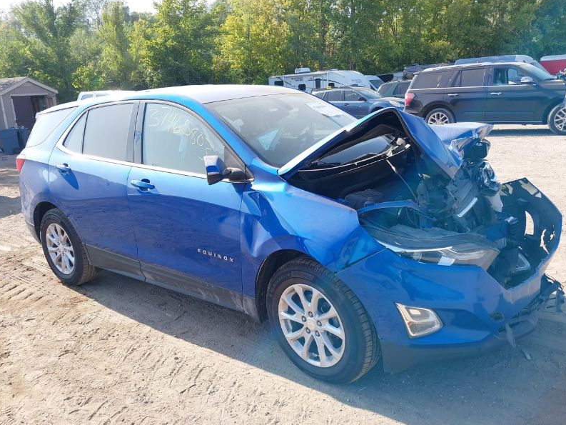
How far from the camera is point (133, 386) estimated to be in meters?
3.41

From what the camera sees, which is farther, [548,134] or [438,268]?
[548,134]

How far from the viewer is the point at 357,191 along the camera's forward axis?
11.4 feet

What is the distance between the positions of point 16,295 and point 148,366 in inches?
86.8

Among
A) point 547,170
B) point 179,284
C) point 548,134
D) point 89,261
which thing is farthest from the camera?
point 548,134

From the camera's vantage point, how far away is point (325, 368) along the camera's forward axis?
3165 millimetres

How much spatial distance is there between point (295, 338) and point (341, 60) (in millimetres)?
32891

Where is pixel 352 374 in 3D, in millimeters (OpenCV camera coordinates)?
(416, 974, 3031)

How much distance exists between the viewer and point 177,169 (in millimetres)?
3826

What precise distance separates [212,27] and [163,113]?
30.3 metres

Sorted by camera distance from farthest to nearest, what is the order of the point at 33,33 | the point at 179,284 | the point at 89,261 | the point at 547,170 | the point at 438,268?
1. the point at 33,33
2. the point at 547,170
3. the point at 89,261
4. the point at 179,284
5. the point at 438,268

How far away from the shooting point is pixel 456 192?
344cm

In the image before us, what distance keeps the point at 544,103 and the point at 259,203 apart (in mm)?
11735

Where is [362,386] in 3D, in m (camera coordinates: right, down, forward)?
(0.51, 1.10, 3.19)

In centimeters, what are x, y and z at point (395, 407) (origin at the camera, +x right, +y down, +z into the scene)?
(66, 115, 299)

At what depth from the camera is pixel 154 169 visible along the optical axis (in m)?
3.95

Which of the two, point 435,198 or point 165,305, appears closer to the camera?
point 435,198

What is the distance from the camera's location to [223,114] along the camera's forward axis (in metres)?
3.78

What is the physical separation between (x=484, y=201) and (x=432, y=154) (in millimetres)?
686

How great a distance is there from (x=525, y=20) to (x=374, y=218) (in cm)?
3394

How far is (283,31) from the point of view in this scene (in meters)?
34.4

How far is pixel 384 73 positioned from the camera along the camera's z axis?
34.1 m

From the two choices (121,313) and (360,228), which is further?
(121,313)
